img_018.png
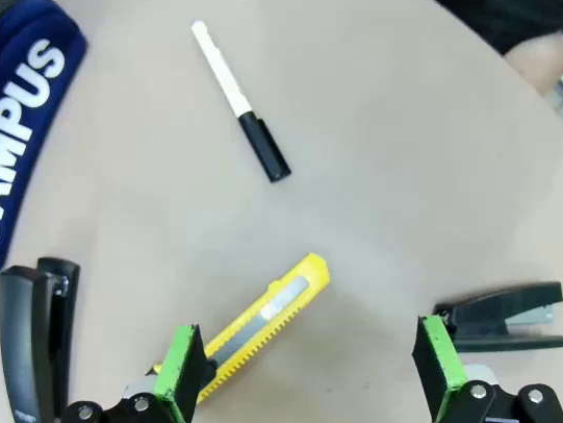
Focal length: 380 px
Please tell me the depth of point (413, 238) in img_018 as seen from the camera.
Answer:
Roughly 25.8 cm.
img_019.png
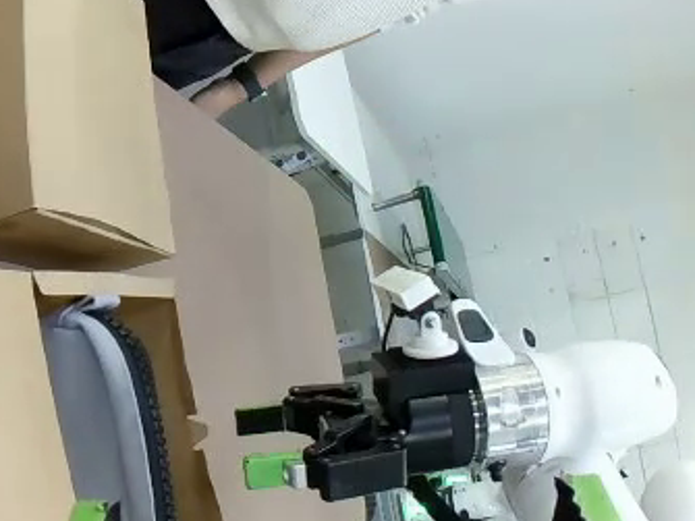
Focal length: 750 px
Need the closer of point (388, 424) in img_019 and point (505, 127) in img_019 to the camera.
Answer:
Point (388, 424) in img_019.
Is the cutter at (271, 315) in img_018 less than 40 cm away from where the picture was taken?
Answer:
Yes.
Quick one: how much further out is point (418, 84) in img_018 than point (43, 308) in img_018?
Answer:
Roughly 8.8 cm.
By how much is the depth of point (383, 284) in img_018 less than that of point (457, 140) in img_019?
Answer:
329.8 cm.
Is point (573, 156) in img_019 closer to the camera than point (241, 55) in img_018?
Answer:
No.
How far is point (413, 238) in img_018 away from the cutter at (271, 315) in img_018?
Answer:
Roughly 11.3 cm.
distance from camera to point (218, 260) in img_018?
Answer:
Roughly 24.3 cm.
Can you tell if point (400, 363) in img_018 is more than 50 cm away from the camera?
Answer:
No.
